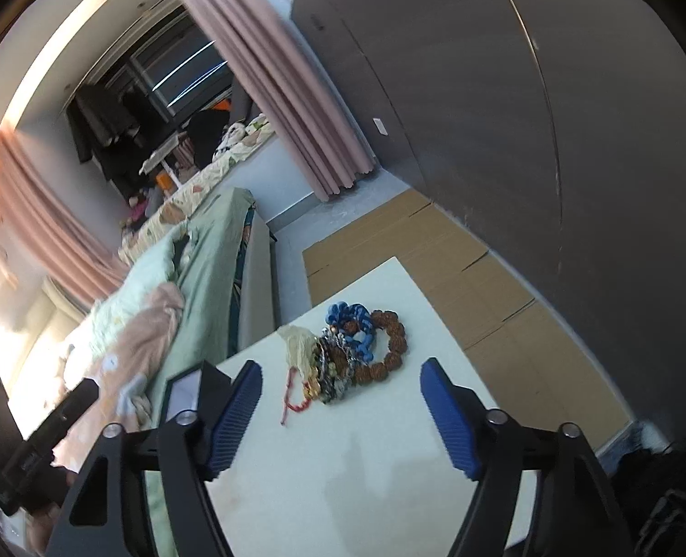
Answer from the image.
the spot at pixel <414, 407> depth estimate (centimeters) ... 24.5
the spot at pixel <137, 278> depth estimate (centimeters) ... 91.0
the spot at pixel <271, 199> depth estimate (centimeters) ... 180.7
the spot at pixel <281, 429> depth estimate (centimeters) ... 30.2
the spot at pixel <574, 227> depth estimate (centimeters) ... 41.3
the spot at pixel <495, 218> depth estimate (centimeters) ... 74.8
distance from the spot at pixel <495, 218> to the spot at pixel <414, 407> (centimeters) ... 71.0
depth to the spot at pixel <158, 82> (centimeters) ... 178.9
